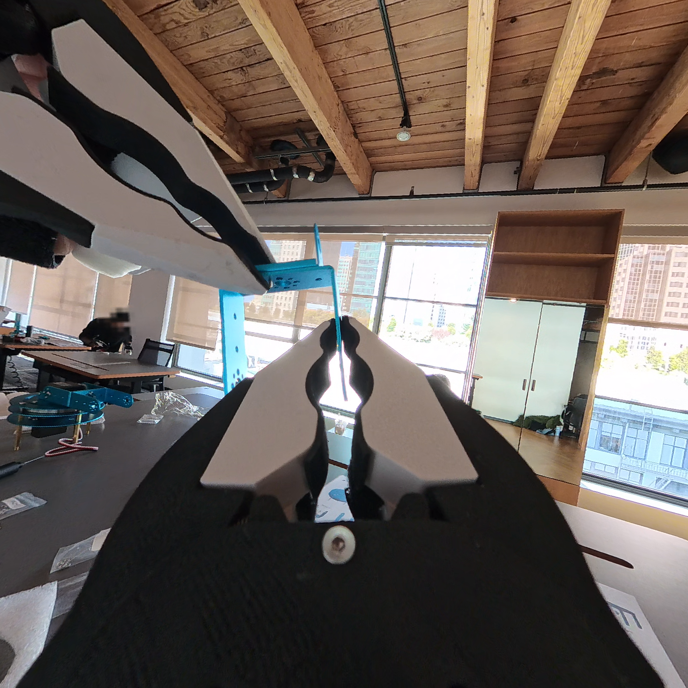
Which is further into the scene, the point at (x=60, y=343) or the blue assembly near (x=63, y=402)?
The point at (x=60, y=343).
Does the camera see the point at (x=11, y=100) at a greater distance than the point at (x=333, y=65)?
Nope.
Which is the far one, the point at (x=473, y=430) or the point at (x=331, y=167)?
The point at (x=331, y=167).
need distance the point at (x=60, y=343) to the blue assembly near (x=63, y=402)
No need to be exact.
About 4.2 m.
The point at (x=210, y=25) — depth? No need to be exact.
About 2.1 m.
From the camera, how far is the point at (x=310, y=113)? No need to be exact.
About 2.4 m.
Compute the norm of the vector from the point at (x=473, y=430) to the point at (x=333, y=65). No need to be exact.
About 3.1 m.
